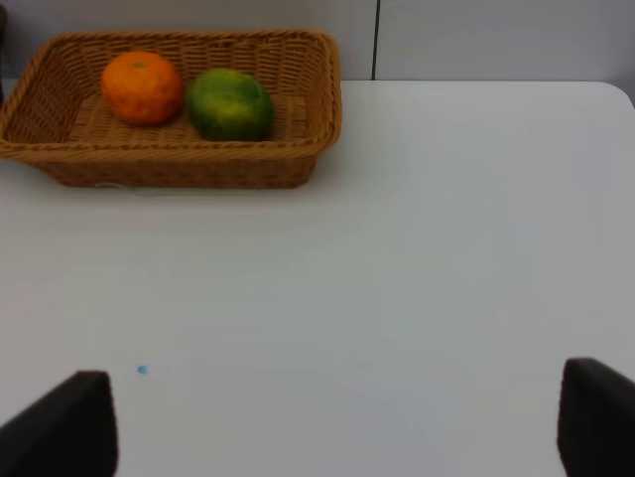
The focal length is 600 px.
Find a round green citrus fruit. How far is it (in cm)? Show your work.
Pixel: (228, 103)
Edge pixels: (187, 104), (272, 104)
Size in the image = 272 − 187 = 85 px
Real size ≈ 7.7 cm
Distance = focal length × real size / size in the image = 600 × 7.7 / 85 = 54.4 cm
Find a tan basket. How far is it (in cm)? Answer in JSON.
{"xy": [61, 129], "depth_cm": 57.4}
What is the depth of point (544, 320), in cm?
44.4
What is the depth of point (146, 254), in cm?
49.6
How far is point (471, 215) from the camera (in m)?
0.519
